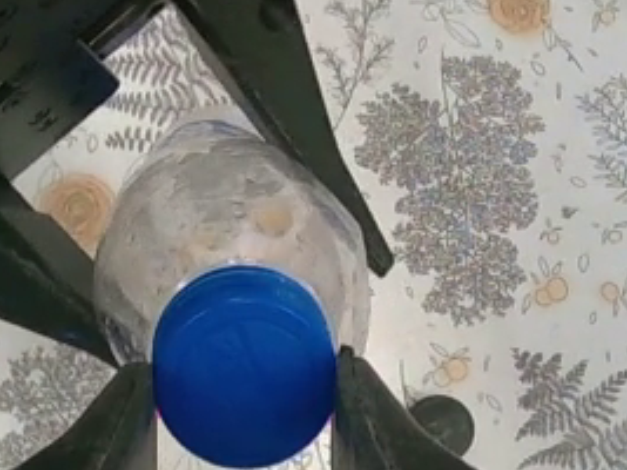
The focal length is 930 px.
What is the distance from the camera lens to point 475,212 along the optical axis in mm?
440

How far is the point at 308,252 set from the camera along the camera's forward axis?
18.5 centimetres

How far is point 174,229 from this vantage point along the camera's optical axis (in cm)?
18.5

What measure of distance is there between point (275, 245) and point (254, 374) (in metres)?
0.043

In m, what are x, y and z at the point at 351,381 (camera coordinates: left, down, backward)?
(-0.005, 0.022, -0.139)

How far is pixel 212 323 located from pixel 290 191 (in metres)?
0.055

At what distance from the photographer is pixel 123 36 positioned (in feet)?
0.741

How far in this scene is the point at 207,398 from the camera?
12.1 centimetres

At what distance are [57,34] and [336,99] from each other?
27.9cm

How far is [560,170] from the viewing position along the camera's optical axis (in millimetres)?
445

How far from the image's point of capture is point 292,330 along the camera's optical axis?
144 mm

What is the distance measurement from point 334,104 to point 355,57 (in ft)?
0.087

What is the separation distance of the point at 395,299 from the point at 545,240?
76mm

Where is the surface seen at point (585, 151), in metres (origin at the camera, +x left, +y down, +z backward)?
(-0.129, -0.039, -0.448)

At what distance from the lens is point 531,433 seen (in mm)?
416

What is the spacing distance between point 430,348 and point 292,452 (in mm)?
330

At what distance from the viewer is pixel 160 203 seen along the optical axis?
0.626ft

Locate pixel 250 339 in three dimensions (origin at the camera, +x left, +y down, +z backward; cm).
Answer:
(1.0, 1.6, -14.3)
